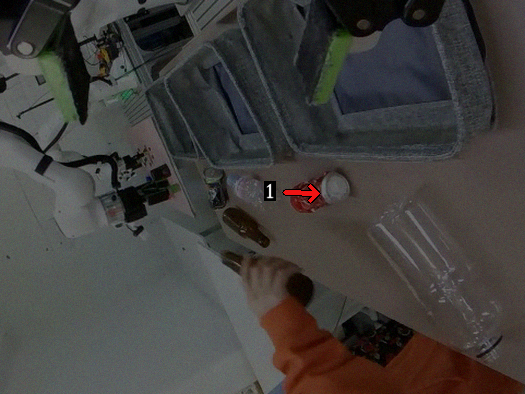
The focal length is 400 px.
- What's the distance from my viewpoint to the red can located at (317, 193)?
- about 605 mm
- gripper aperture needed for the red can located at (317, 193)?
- about 47 mm
